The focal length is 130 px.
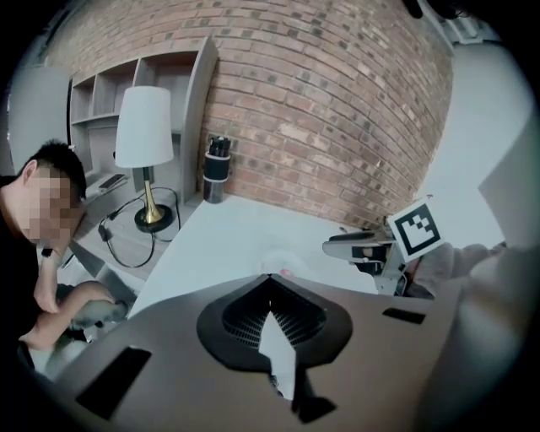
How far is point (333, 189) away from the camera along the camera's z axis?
0.59 metres

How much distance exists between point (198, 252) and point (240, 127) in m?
0.47

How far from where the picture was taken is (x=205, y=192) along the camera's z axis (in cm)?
46.7

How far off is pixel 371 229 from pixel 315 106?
84.7cm

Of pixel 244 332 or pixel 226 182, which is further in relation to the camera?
pixel 226 182

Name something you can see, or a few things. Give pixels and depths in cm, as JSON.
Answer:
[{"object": "red brick wall", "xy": [337, 110], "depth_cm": 39.5}]

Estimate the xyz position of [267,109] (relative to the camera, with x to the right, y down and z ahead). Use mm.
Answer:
(-3, -399, 402)

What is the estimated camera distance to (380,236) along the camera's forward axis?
6.75 inches

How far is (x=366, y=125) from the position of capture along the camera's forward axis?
1.365 feet

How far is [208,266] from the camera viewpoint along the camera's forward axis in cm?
28.6

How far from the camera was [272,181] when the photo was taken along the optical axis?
1.869ft

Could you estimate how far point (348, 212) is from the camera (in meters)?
0.68

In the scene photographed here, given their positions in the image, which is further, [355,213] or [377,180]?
[355,213]

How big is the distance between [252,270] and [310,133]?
540 millimetres

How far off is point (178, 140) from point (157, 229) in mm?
374

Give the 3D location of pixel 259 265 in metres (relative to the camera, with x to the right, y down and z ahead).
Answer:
(-0.025, 0.139, 0.333)

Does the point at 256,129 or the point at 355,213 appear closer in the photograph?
the point at 256,129

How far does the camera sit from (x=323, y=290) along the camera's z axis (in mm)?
68
